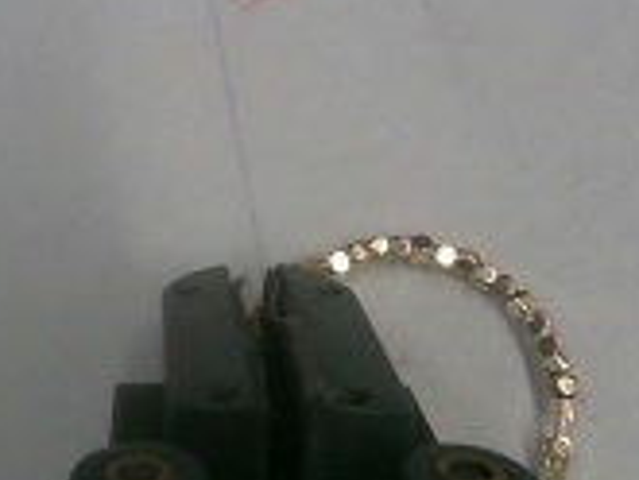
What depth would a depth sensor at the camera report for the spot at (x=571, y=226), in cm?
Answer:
12.2 centimeters
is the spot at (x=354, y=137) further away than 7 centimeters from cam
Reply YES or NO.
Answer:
YES
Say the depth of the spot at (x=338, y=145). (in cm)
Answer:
12.2 centimeters
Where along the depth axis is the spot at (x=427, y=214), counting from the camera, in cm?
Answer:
12.0 centimeters
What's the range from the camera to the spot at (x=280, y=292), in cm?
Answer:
9.8 centimeters
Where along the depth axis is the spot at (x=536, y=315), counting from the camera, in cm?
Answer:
11.7 centimeters
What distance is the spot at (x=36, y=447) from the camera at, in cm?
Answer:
10.4 centimeters
